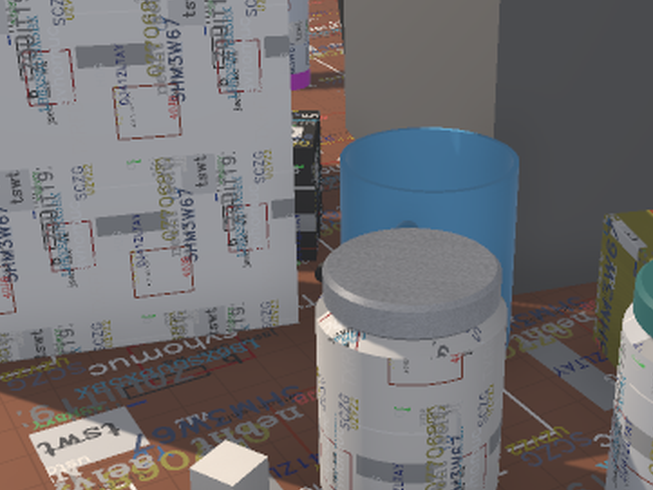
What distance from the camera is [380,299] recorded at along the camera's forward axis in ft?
1.331

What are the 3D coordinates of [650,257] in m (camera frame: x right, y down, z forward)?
(0.151, 0.006, 0.500)

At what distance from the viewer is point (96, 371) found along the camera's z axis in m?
0.568

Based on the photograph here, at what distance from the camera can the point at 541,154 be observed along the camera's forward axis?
0.592m

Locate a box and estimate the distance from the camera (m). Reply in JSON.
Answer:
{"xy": [76, 47], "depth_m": 0.517}

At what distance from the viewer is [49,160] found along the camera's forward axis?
53.7 cm

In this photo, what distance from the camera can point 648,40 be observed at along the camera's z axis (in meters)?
0.578

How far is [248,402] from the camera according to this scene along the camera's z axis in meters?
0.538

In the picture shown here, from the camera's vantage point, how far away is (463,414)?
42.1cm

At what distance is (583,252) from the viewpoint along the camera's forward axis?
627 mm

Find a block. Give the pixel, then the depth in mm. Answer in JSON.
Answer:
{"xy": [230, 485], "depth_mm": 446}
